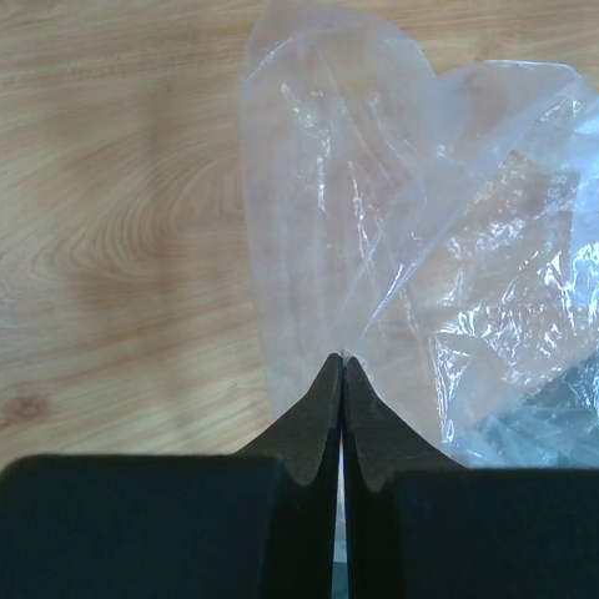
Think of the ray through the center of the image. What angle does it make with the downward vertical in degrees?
26 degrees
